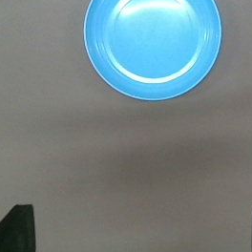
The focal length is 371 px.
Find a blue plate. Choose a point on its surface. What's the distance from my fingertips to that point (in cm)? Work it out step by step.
Where the fingertips would meet: at (144, 212), depth ≈ 16.4 cm
Blue plate: at (153, 30), depth ≈ 54.8 cm
Forward = object depth - fingertip depth = 54.8 - 16.4 = 38.4 cm
Right of the fingertips ≈ -1.2 cm
Down from the fingertips ≈ -12.4 cm
Distance = sqrt(forward^2 + right^2 + down^2) = sqrt(38.4^2 + (-1.2)^2 + (-12.4)^2) = 40.4 cm
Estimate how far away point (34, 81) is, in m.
0.562
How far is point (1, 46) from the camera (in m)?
0.554
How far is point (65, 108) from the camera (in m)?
0.568
